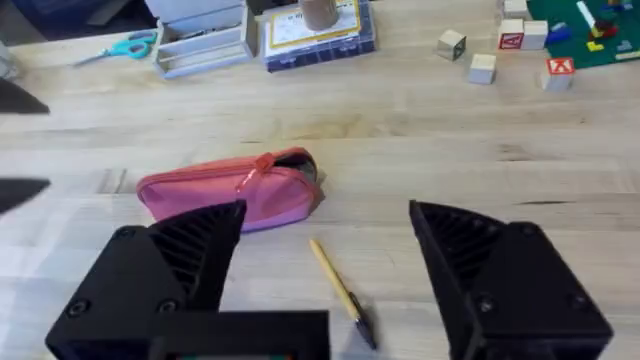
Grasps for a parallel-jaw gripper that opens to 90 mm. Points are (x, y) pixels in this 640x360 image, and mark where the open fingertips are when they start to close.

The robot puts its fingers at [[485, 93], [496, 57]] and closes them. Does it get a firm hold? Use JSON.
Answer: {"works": true}

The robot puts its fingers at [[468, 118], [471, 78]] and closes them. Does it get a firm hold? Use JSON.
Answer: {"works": false, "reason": "finger_hits_object"}

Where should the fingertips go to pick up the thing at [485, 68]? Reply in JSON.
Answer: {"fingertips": [[462, 72], [500, 75]]}

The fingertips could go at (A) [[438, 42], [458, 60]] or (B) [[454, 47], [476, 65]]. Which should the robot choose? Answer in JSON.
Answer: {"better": "A", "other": "finger_hits_object"}

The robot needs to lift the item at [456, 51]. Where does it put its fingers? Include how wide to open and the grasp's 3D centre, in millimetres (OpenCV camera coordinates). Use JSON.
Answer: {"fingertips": [[427, 50], [475, 50]], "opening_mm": 72, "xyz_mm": [196, -193, 568]}

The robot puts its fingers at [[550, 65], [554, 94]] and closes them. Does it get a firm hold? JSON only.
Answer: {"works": true}

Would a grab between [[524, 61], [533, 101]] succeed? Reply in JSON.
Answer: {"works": false, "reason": "misses"}

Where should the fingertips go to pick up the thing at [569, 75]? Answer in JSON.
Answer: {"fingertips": [[533, 79], [576, 79]]}

